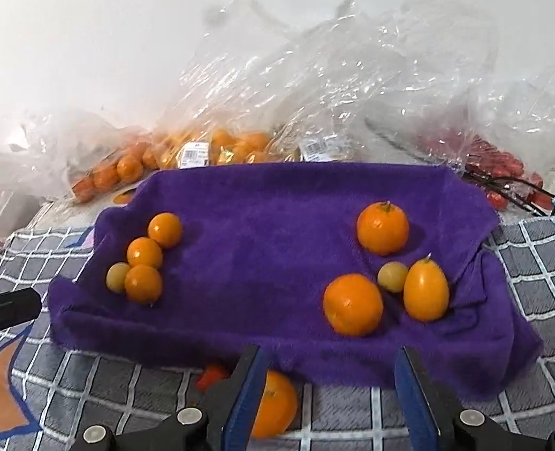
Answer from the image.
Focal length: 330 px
From the viewpoint of this photo, the spot at (83, 343) is 0.224 m away.
Of the spot at (521, 232) and the loose orange seen at (274, 407), the camera is closer to the loose orange seen at (274, 407).
Measured from the camera, the spot at (340, 410) is 0.172 m away.
In this image, the depth of the spot at (55, 245) is roughly 0.362 m.
